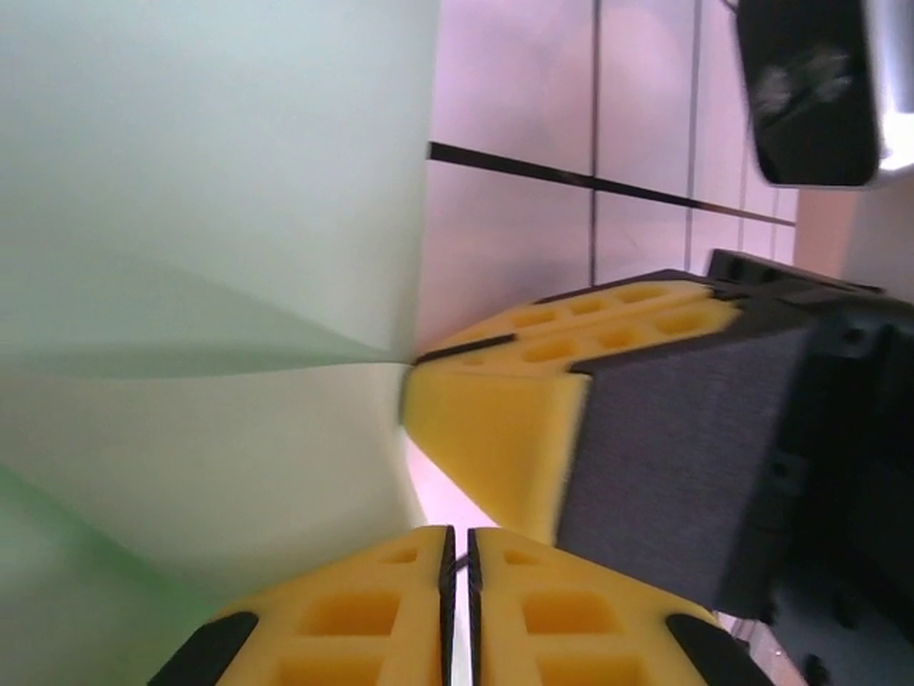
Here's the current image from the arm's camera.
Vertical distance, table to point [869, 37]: 75 millimeters.
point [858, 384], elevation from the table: 78 millimeters.
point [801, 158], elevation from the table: 63 millimeters.
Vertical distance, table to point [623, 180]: 0 millimeters.
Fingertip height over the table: 30 millimeters.
